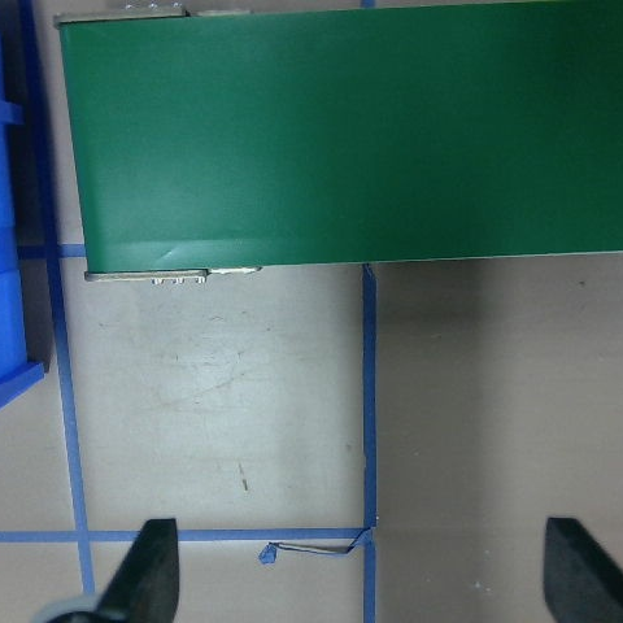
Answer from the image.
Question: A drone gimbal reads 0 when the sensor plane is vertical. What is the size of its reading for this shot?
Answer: 79 degrees.

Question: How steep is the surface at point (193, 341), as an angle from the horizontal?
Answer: 0 degrees.

